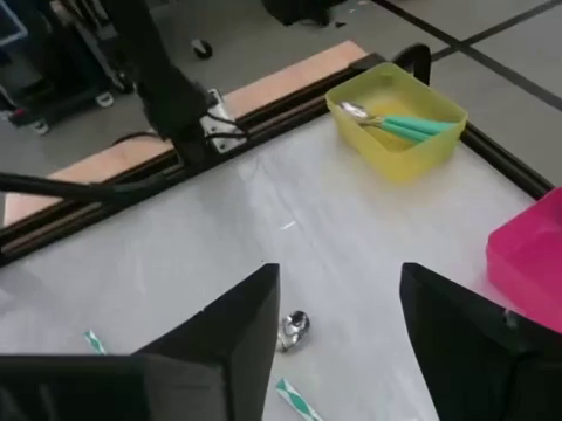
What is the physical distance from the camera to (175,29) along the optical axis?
3.132 metres

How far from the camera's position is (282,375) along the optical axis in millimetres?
407

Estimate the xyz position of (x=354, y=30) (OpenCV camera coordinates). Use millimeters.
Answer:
(491, -1201, 2499)

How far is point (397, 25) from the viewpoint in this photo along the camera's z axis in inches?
95.58

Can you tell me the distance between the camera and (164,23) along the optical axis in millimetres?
3281

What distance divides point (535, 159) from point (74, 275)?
1.703 metres

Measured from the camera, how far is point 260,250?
20.30 inches

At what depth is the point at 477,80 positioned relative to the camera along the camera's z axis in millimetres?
1921

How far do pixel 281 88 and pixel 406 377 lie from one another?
1.811 ft

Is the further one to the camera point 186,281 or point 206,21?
point 206,21

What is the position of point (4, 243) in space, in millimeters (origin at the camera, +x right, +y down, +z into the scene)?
(-443, 53, 626)

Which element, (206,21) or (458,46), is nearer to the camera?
(458,46)

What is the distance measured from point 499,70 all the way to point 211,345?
7.629 ft

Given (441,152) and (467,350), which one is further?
(441,152)

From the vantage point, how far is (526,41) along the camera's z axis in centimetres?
202.0

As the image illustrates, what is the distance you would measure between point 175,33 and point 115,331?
3120 millimetres

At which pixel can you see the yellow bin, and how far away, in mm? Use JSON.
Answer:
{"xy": [397, 117], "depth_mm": 560}

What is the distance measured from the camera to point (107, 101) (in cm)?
257.8
